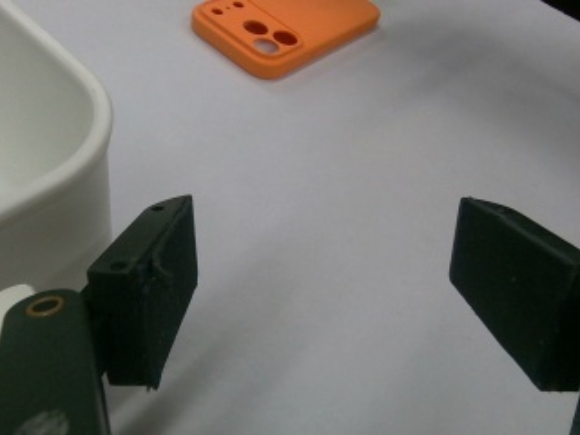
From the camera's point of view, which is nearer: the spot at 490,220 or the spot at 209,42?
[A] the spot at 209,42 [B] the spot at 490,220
[B] the spot at 490,220

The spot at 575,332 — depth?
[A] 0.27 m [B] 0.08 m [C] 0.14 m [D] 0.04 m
[B] 0.08 m

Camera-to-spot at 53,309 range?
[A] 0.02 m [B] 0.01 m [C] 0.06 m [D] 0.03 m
[C] 0.06 m

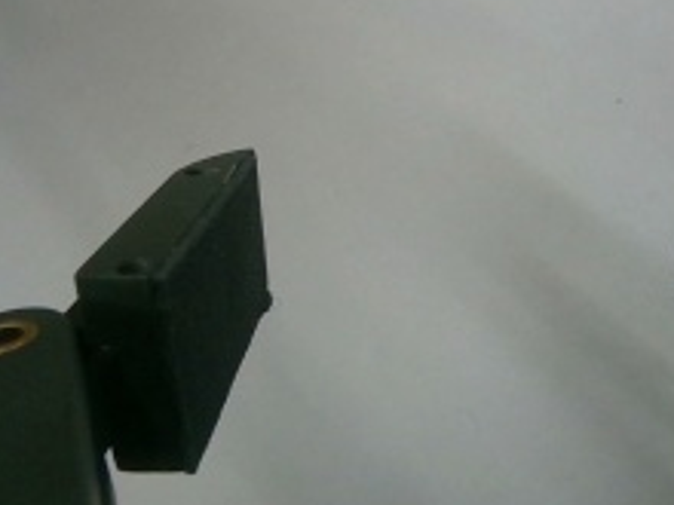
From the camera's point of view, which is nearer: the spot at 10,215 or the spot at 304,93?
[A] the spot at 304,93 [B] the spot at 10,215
[A] the spot at 304,93

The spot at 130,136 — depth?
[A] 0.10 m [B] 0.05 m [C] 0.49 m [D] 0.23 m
[D] 0.23 m

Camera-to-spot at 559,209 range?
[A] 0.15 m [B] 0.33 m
[A] 0.15 m

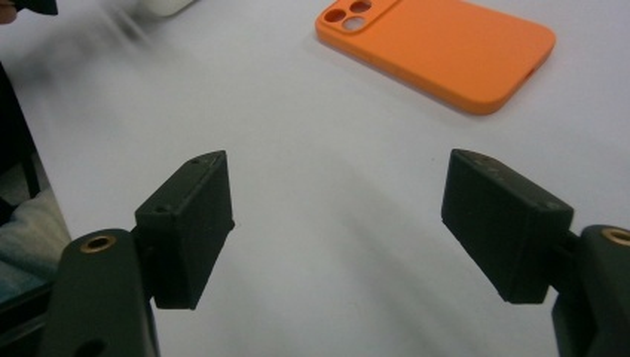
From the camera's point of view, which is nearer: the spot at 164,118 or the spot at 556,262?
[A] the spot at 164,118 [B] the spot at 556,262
[B] the spot at 556,262

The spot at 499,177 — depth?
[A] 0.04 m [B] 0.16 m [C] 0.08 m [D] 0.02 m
[C] 0.08 m

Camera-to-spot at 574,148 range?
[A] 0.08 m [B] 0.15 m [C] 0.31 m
[B] 0.15 m

